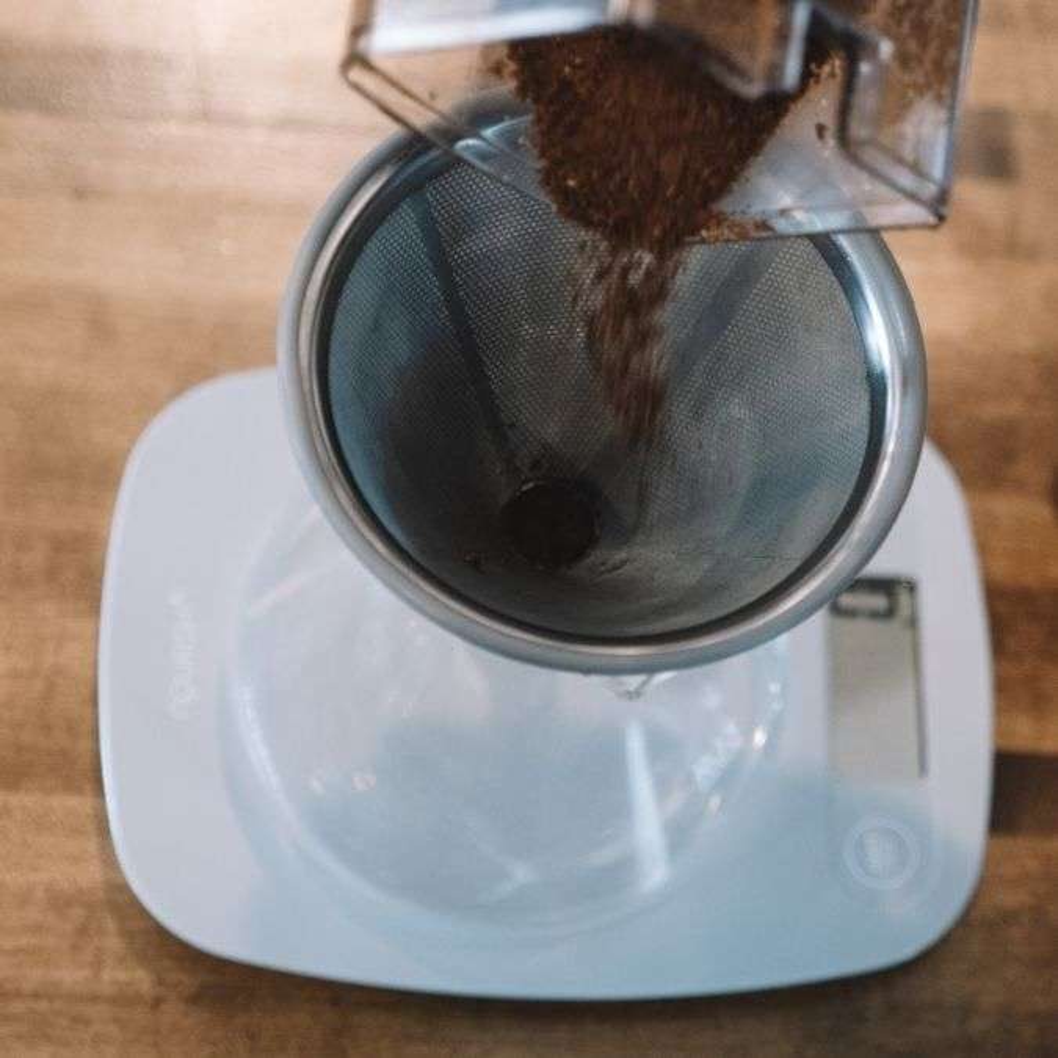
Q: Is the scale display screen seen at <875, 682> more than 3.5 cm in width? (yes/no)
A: no
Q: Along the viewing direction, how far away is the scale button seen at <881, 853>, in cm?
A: Somewhere near 47.5 cm.
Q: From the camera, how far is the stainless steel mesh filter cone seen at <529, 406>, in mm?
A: Maybe 446 mm.
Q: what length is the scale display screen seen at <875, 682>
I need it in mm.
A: Approximately 47 mm.
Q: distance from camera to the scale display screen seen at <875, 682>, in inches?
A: That's 19.1 in.
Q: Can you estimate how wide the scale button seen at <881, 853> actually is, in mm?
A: 18 mm
